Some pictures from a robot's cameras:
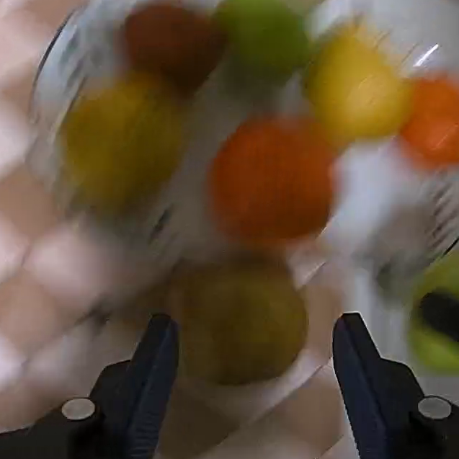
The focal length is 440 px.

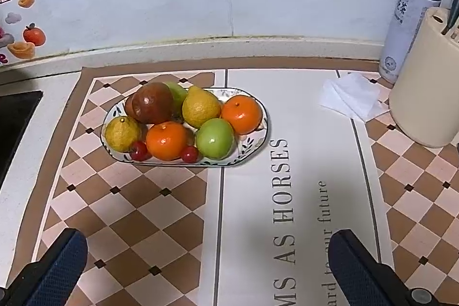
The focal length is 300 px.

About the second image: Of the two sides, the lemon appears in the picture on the left.
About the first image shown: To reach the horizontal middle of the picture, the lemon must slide right.
